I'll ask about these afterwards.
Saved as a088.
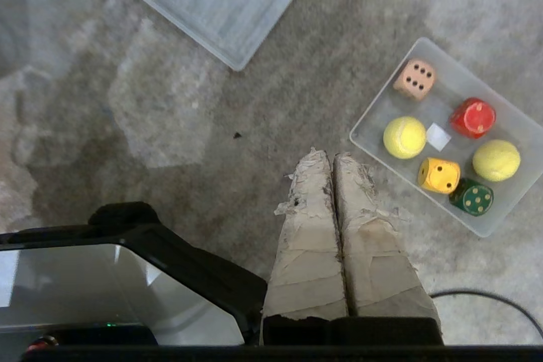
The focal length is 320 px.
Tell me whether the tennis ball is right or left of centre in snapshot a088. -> Right.
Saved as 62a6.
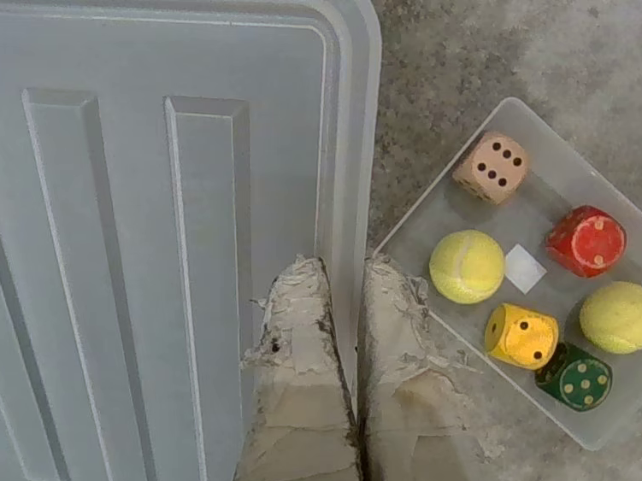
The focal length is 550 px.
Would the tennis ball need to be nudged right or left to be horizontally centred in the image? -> Left.
